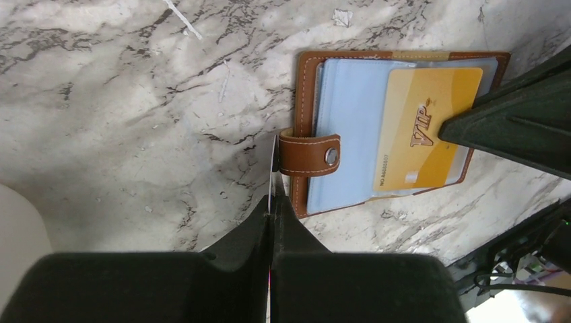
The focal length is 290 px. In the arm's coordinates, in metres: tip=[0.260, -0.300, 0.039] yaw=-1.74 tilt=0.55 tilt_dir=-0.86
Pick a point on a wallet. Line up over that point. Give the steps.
Wallet: at (351, 81)
Spot straight below the gripper: (258, 176)
Offset right in the picture ≈ 0.053 m
Offset up in the picture ≈ 0.054 m
Picture right, in the arm's axes = (cos(yaw), sin(yaw)) = (cos(-1.74), sin(-1.74)) = (-0.168, -0.986)
Picture up, in the arm's axes = (-sin(yaw), cos(yaw)) = (0.986, -0.168)
Move = offset right * picture right + offset up * picture up = 0.053 * (-0.168, -0.986) + 0.054 * (0.986, -0.168) = (0.044, -0.061) m
Target = tip + move = (0.260, -0.300) + (0.044, -0.061) = (0.304, -0.361) m
Distance to move = sqrt(0.044^2 + (-0.061)^2) = 0.075 m
Already lined up (within 0.02 m)? 0.075 >= 0.02, so no
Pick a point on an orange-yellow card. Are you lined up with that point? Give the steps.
Orange-yellow card: at (431, 93)
Spot straight below the gripper: (258, 176)
Offset right in the picture ≈ 0.106 m
Offset up in the picture ≈ 0.044 m
Picture right, in the arm's axes = (cos(yaw), sin(yaw)) = (cos(-1.74), sin(-1.74)) = (-0.168, -0.986)
Picture up, in the arm's axes = (-sin(yaw), cos(yaw)) = (0.986, -0.168)
Move = offset right * picture right + offset up * picture up = 0.106 * (-0.168, -0.986) + 0.044 * (0.986, -0.168) = (0.026, -0.112) m
Target = tip + move = (0.260, -0.300) + (0.026, -0.112) = (0.286, -0.412) m
Distance to move = sqrt(0.026^2 + (-0.112)^2) = 0.115 m
Lined up (within 0.02 m)? 0.115 >= 0.02, so no
